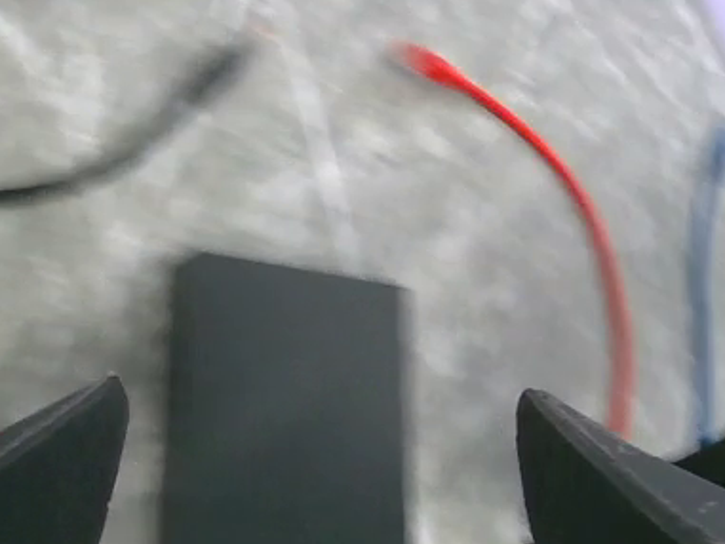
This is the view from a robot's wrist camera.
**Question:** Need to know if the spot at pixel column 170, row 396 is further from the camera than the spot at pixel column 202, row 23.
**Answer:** No.

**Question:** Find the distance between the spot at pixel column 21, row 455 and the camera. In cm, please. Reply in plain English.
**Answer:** 10 cm from the camera.

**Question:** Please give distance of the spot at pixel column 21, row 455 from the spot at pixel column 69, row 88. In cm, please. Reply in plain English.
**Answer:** Just about 21 cm.

